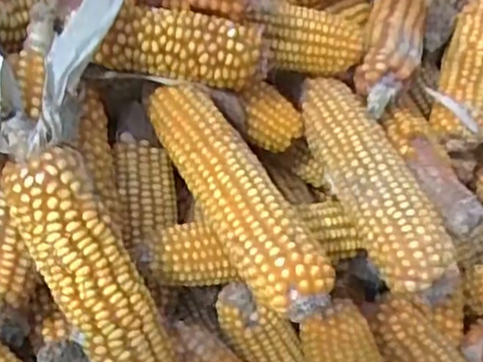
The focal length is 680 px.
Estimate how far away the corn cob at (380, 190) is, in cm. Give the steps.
Edge pixels: (317, 78), (439, 295)
Real size ~ 17.2 cm
Size in the image = sqrt((439 - 317)**2 + (295 - 78)**2) = 249 px
Depth = focal length * real size / size in the image = 680 * 17.2 / 249 = 47.0 cm
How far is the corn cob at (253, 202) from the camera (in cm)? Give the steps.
Edge pixels: (156, 88), (314, 310)
Real size ~ 16.9 cm
Size in the image = sqrt((314 - 156)**2 + (310 - 88)**2) = 272 px
Depth = focal length * real size / size in the image = 680 * 16.9 / 272 = 42.2 cm
